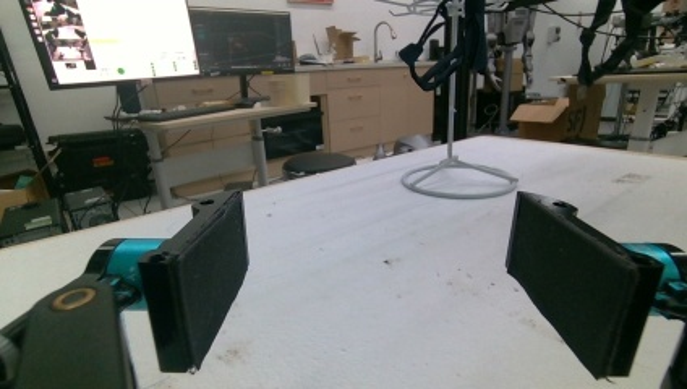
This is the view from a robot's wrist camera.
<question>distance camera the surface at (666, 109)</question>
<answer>2.71 metres</answer>
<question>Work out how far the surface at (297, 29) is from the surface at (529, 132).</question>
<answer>2.02 metres</answer>
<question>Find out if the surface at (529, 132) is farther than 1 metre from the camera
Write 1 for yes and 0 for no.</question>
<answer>1</answer>
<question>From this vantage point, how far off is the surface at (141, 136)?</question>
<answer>2.36 metres</answer>
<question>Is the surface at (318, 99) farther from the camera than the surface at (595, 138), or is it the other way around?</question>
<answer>the surface at (318, 99)</answer>
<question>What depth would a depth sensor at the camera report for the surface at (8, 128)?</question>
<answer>2.18 metres</answer>
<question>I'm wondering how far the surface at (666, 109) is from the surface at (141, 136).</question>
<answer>3.89 metres</answer>
